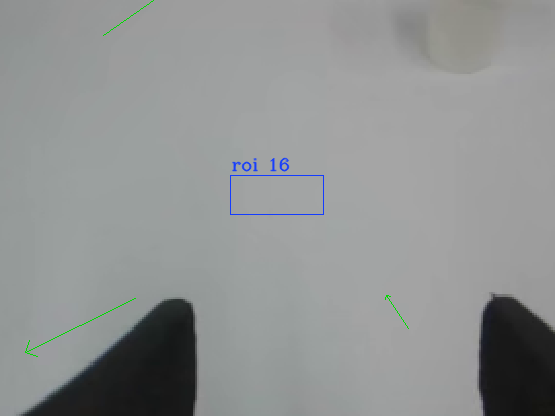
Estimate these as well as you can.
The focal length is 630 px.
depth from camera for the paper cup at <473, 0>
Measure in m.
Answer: 0.416
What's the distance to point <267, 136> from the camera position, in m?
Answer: 0.462
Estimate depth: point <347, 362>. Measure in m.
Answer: 0.356
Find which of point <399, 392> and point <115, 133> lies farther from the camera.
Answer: point <115, 133>
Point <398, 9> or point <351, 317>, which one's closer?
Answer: point <351, 317>
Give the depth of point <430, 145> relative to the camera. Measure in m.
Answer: 0.443
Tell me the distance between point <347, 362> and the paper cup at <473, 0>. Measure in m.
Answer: 0.251
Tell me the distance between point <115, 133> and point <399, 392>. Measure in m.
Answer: 0.273
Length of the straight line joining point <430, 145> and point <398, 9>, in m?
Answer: 0.152
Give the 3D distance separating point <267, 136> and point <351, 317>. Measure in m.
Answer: 0.155
